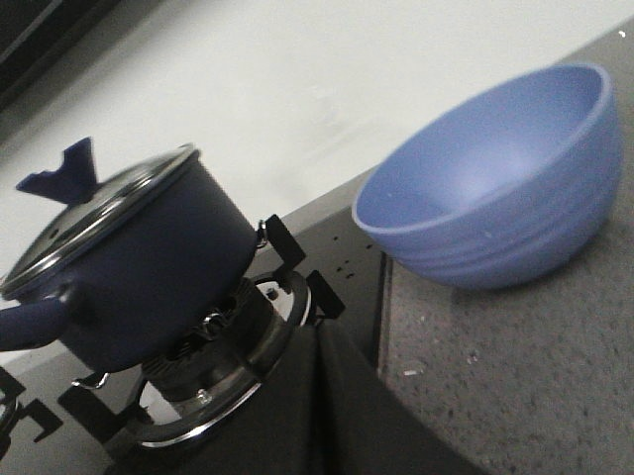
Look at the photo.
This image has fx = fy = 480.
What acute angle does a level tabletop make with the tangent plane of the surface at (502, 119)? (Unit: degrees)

about 76 deg

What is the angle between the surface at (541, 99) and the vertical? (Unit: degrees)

about 10 deg

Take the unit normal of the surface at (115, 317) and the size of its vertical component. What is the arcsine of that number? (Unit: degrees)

about 1 deg

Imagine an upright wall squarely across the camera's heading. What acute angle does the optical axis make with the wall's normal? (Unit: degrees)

about 20 deg

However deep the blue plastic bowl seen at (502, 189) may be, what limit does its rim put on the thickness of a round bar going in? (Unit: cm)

about 14 centimetres

